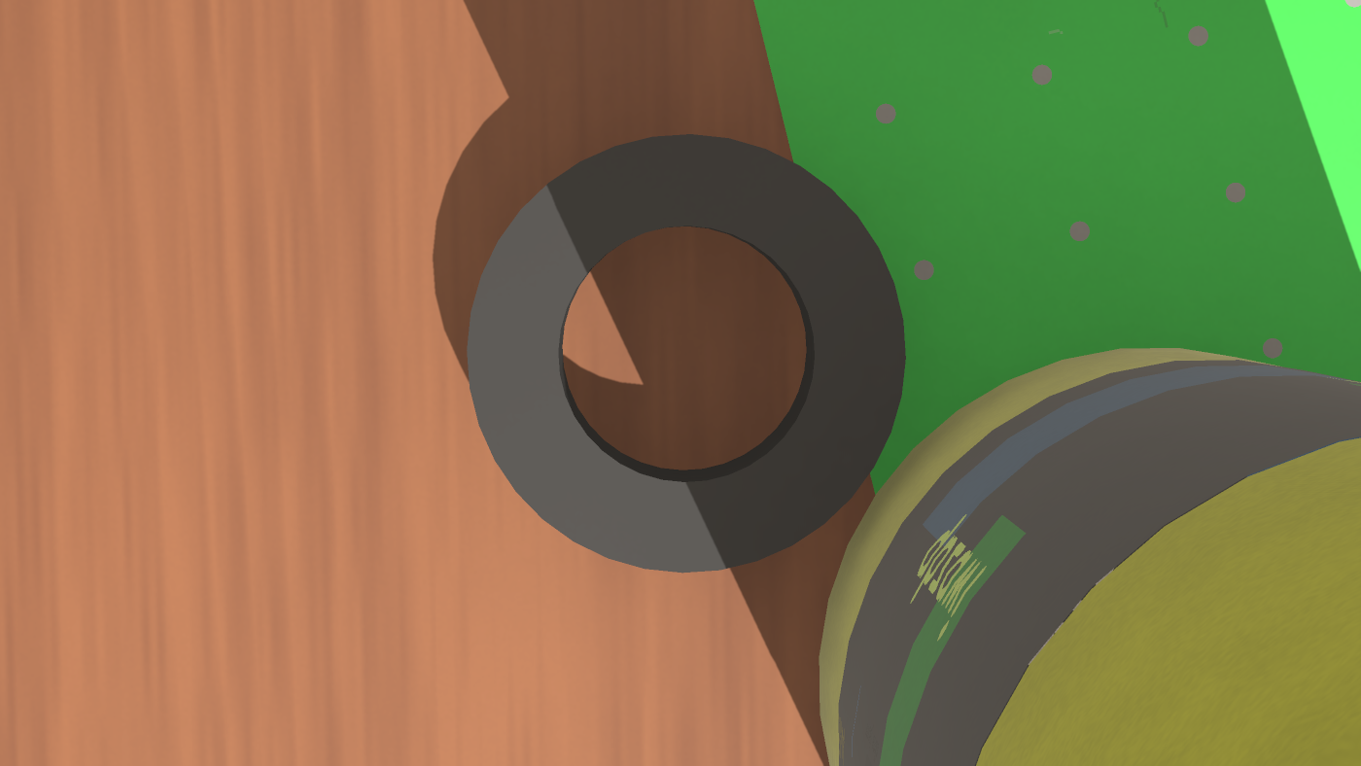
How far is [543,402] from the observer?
370 mm

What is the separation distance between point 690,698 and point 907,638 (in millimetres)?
95

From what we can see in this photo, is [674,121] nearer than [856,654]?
No

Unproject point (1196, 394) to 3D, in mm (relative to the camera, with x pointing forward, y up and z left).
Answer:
(300, -1, -52)

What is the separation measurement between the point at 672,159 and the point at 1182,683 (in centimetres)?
18.6

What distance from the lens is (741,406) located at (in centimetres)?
39.0

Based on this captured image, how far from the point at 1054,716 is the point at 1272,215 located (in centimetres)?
18.5

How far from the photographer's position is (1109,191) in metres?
0.388

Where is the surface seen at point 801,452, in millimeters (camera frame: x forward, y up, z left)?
(370, -9, -15)

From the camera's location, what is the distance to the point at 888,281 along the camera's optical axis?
1.212ft

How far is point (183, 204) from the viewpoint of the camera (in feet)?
1.271

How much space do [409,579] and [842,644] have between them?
6.4 cm

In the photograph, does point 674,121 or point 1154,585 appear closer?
point 1154,585

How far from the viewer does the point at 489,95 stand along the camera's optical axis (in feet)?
1.270

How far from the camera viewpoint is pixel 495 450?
37.0 centimetres

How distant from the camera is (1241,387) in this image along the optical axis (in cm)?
29.8

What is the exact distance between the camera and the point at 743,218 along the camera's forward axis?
0.369 metres

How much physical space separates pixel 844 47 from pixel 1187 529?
0.554ft

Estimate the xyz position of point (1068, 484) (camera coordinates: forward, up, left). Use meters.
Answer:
(0.281, -0.010, -0.037)

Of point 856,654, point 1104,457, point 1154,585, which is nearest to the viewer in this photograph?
point 1154,585

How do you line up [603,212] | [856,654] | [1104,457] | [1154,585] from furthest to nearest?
[603,212]
[856,654]
[1104,457]
[1154,585]

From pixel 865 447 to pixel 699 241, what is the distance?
0.038 m
